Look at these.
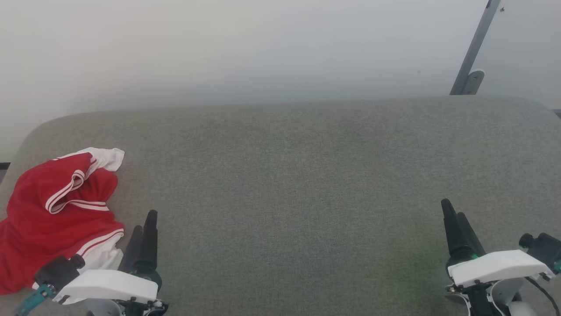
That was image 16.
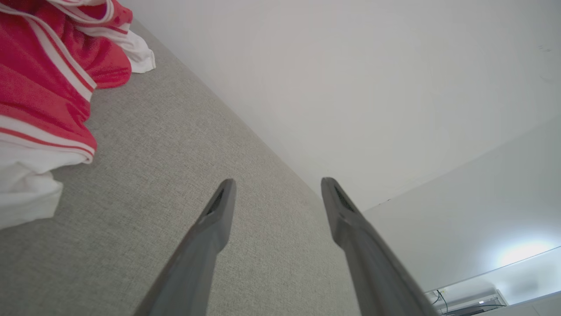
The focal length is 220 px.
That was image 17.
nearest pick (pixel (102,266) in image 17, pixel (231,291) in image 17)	pixel (102,266) in image 17
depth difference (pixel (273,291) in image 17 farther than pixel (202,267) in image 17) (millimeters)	169
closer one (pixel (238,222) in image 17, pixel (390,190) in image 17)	pixel (238,222) in image 17
